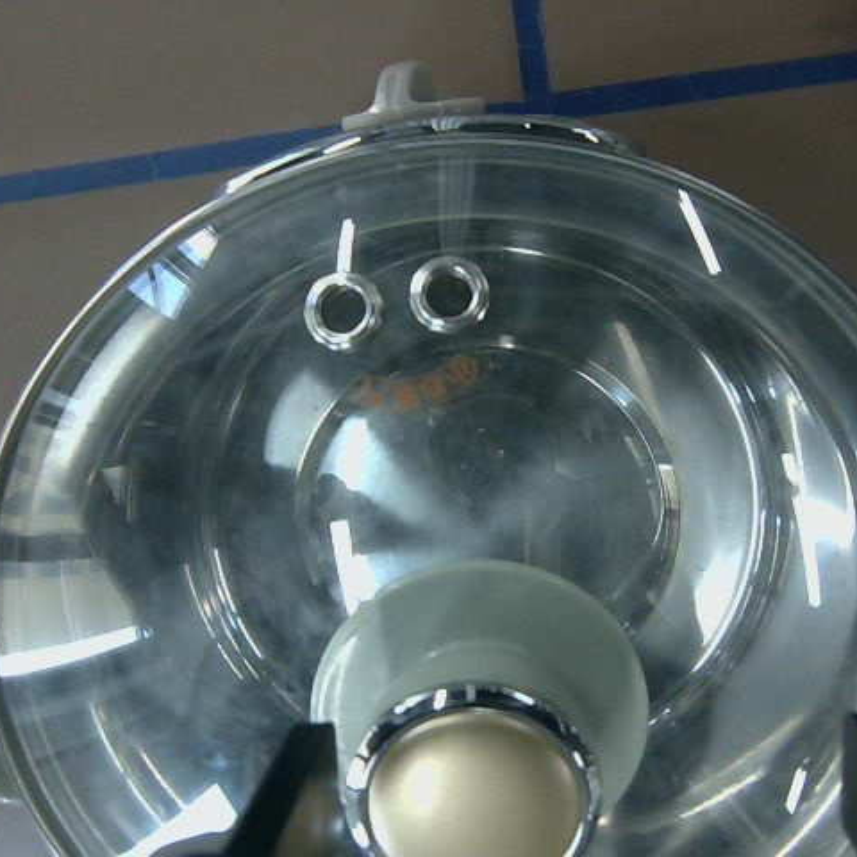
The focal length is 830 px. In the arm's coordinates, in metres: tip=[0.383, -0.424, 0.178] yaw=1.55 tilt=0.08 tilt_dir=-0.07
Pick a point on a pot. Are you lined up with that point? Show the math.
Pot: pixel (666, 531)
Going straight down, the gripper lands at: (584, 733)
Offset right in the image ≈ 0.031 m
Offset up in the image ≈ 0.012 m
Image right, in the arm's axes = (cos(yaw), sin(yaw)) = (cos(1.55), sin(1.55)) = (0.021, 1.000)
Image up, in the arm's axes = (-sin(yaw), cos(yaw)) = (-1.000, 0.021)
Move = offset right × image right + offset up × image up = 0.031 × (0.021, 1.000) + 0.012 × (-1.000, 0.021) = (-0.011, 0.031) m
Goal = tip + move = (0.383, -0.424) + (-0.011, 0.031) = (0.372, -0.393) m
Length of the move = √((-0.011)² + 0.031²) = 0.033 m
Lined up (within 0.02 m)? 0.033 ≥ 0.02, so no
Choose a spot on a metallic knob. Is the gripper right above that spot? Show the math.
Metallic knob: pixel (475, 784)
Going straight down, the gripper lands at: (584, 733)
Offset right in the image ≈ -0.020 m
Offset up in the image ≈ 0.002 m
Image right, in the arm's axes = (cos(yaw), sin(yaw)) = (cos(1.55), sin(1.55)) = (0.021, 1.000)
Image up, in the arm's axes = (-sin(yaw), cos(yaw)) = (-1.000, 0.021)
Move = offset right × image right + offset up × image up = -0.020 × (0.021, 1.000) + 0.002 × (-1.000, 0.021) = (-0.002, -0.020) m
Goal = tip + move = (0.383, -0.424) + (-0.002, -0.020) = (0.381, -0.444) m
Length of the move = √((-0.002)² + (-0.020)²) = 0.02010 m
Lined up (within 0.02 m)? 0.02010 ≥ 0.02, so no
